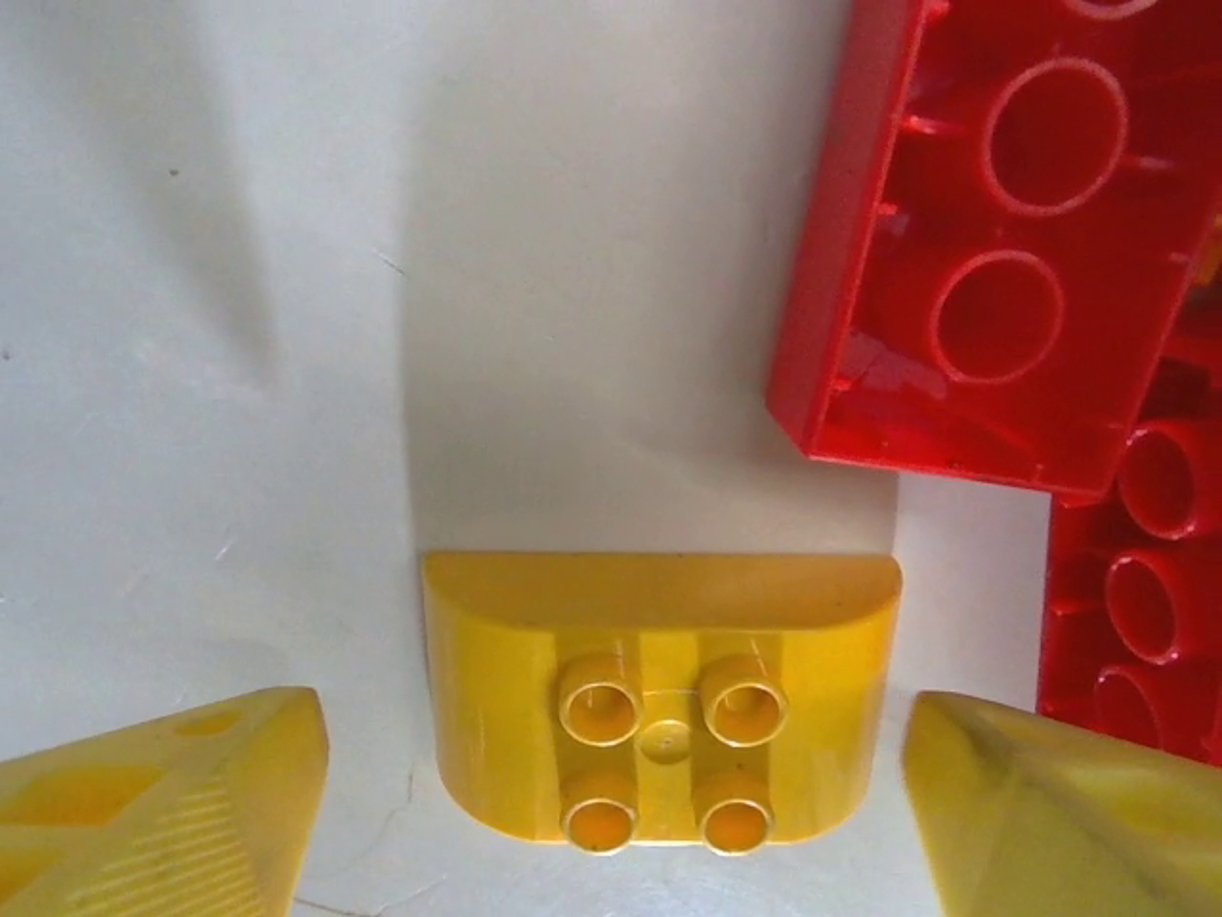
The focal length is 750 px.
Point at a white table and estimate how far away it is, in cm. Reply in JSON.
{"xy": [231, 287], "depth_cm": 9.0}
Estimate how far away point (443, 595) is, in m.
0.095
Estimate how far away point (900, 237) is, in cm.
7.7
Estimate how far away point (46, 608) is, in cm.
10.5
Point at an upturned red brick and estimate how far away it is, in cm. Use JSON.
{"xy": [993, 251], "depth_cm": 6.8}
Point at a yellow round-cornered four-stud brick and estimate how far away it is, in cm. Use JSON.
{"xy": [659, 652], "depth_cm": 9.1}
